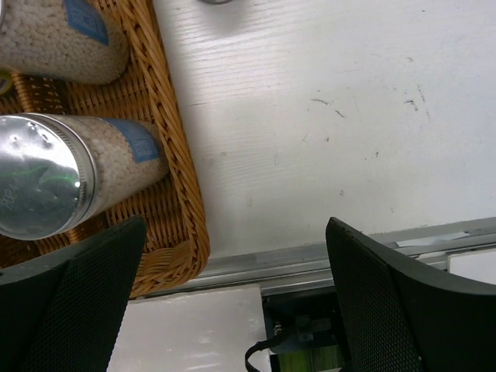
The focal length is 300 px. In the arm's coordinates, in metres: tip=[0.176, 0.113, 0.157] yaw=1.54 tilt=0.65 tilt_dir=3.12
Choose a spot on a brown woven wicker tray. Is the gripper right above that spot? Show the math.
Brown woven wicker tray: at (176, 252)
Going straight down, the gripper lands at: (242, 171)
Offset right in the picture ≈ -0.061 m
Offset up in the picture ≈ -0.073 m
Picture right, in the arm's axes = (cos(yaw), sin(yaw)) = (cos(1.54), sin(1.54)) = (0.031, 1.000)
Picture up, in the arm's axes = (-sin(yaw), cos(yaw)) = (-1.000, 0.031)
Move = offset right × picture right + offset up × picture up = -0.061 × (0.031, 1.000) + (-0.073) × (-1.000, 0.031) = (0.071, -0.063) m
New position = tip + move = (0.176, 0.113) + (0.071, -0.063) = (0.247, 0.050) m
Length of the move = √(0.071² + (-0.063)²) = 0.095 m
Lined up (within 0.02 m)? 0.095 ≥ 0.02, so no
